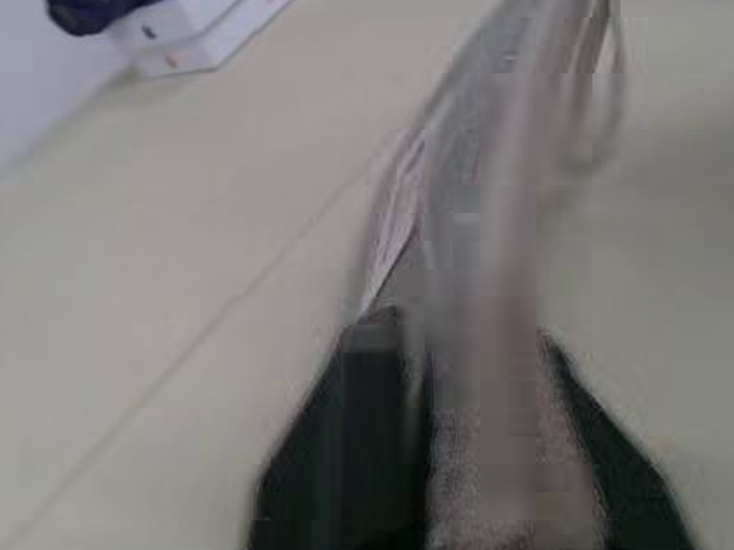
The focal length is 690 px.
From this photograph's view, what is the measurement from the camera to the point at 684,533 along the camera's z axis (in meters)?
0.06

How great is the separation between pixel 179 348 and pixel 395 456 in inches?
8.05

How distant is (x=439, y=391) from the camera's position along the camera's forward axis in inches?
2.77

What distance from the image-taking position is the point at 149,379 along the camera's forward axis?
248 mm

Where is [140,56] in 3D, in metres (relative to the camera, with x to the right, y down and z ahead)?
(-0.169, -0.163, 0.510)

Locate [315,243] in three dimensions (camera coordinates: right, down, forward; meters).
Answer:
(-0.020, -0.012, 0.268)

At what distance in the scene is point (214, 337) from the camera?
25.0 centimetres

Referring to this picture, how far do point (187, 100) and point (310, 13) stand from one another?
10.9cm

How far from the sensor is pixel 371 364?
0.07 meters

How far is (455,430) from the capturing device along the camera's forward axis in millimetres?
67

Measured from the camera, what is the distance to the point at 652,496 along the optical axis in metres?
0.06

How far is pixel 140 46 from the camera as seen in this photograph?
0.50m

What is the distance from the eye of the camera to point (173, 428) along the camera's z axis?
8.76 inches

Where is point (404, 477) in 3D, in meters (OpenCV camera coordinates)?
(0.003, 0.018, 0.062)

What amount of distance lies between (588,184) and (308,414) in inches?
6.57
